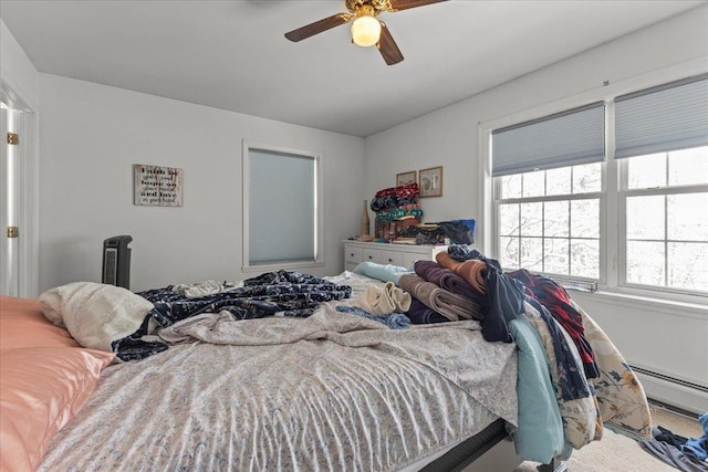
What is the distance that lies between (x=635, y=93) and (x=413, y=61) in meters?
1.58

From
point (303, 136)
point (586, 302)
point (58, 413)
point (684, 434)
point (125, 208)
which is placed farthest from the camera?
point (303, 136)

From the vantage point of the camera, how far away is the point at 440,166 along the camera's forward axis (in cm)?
352

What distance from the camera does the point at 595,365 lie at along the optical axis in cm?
128

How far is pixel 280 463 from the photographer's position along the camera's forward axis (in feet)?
2.29

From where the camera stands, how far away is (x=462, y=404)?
1.03 meters

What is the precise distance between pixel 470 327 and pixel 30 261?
3355mm

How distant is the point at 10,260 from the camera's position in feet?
7.97

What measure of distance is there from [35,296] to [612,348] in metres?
3.91

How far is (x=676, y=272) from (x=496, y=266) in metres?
1.74

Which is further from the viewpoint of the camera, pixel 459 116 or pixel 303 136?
pixel 303 136

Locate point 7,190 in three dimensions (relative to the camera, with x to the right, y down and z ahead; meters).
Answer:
(-2.67, -0.35, 2.42)

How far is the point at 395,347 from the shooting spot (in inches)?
42.6

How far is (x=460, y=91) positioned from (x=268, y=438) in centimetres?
325

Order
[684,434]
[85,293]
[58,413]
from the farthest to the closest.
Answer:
[684,434], [85,293], [58,413]

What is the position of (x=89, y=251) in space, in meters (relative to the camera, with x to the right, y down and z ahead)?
(-2.39, 0.14, 2.83)

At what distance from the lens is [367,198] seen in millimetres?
4613

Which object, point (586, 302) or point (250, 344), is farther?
point (586, 302)

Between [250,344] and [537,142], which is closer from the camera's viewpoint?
[250,344]

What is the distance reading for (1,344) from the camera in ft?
2.72

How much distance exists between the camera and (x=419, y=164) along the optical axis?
3.77m

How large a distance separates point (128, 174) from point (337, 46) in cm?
227

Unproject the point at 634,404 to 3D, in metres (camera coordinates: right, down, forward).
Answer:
(1.09, 0.65, 1.22)
